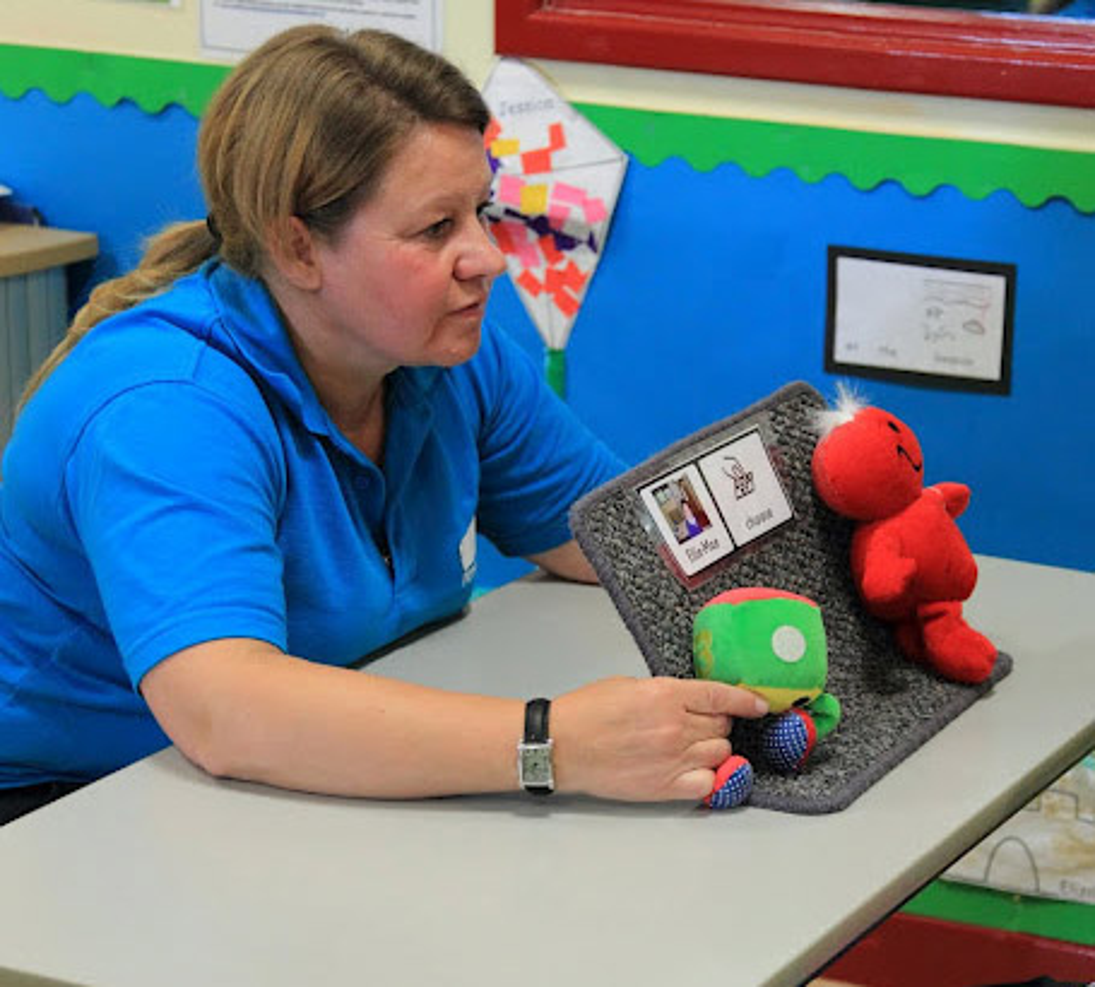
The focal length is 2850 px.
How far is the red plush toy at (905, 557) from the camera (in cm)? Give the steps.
Edge pixels: (844, 393), (964, 683)
Real span ≈ 21.8 cm
Span in the image = √((964 - 844)² + (683 - 393)²) = 314 px
Depth = focal length · real span / span in the image = 2850 · 21.8 / 314 = 197.9 cm
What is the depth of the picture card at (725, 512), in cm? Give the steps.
Edge pixels: (648, 530), (771, 456)
Real span ≈ 9.7 cm
Span in the image = √((771 - 648)² + (530 - 456)²) = 144 px
Depth = focal length · real span / span in the image = 2850 · 9.7 / 144 = 192.0 cm
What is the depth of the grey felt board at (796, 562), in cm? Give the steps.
Edge pixels: (669, 445), (899, 764)
Real span ≈ 26.6 cm
Span in the image = √((899 - 669)² + (764 - 445)²) = 393 px
Depth = focal length · real span / span in the image = 2850 · 26.6 / 393 = 192.9 cm
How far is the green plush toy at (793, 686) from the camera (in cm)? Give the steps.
Edge pixels: (721, 592), (741, 804)
Real span ≈ 13.7 cm
Span in the image = √((741 - 721)² + (804 - 592)²) = 213 px
Depth = focal length · real span / span in the image = 2850 · 13.7 / 213 = 183.3 cm
